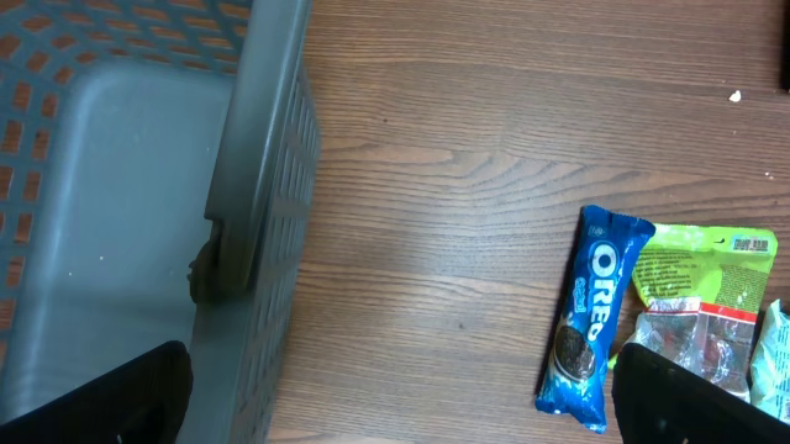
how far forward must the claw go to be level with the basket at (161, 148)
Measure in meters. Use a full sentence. The along-axis distance from the fingertips to the basket at (161, 148) works out to 0.303 m.
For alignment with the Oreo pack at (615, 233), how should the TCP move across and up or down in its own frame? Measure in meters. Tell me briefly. Go 0.200 m right and 0.097 m down.
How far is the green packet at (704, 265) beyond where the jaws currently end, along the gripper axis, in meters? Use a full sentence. Along the tool axis, the green packet at (704, 265) sits beyond the tool tip by 0.241 m.
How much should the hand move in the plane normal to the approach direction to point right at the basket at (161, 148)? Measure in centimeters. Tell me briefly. Shift 22.6 cm left and 3.2 cm down.
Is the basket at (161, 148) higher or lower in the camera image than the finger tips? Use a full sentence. The basket at (161, 148) is higher in the camera image.
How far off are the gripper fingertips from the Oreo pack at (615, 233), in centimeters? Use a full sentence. Measured from the fingertips, the Oreo pack at (615, 233) is 33.7 cm away.
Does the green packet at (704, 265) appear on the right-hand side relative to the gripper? yes
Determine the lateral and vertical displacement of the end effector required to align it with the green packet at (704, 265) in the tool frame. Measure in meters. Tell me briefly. Go 0.283 m right and 0.124 m down.
